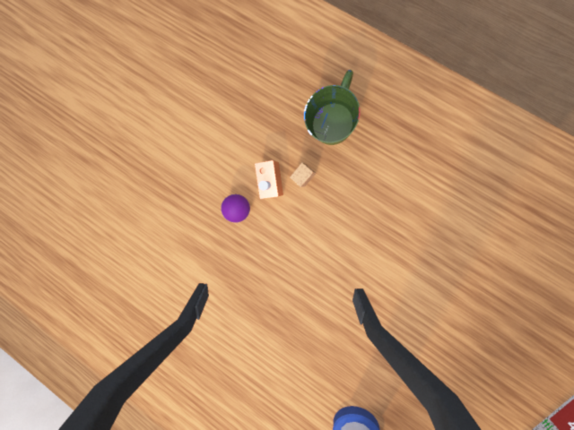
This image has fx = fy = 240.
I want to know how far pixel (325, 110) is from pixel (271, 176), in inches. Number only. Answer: 6
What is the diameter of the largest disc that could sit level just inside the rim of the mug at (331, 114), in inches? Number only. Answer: 3
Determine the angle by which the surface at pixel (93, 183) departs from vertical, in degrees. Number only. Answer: 90
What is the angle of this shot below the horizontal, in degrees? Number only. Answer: 75
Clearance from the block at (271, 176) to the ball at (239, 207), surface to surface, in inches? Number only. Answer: 1
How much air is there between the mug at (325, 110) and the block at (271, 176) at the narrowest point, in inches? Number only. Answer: 3
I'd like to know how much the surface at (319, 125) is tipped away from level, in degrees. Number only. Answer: 0
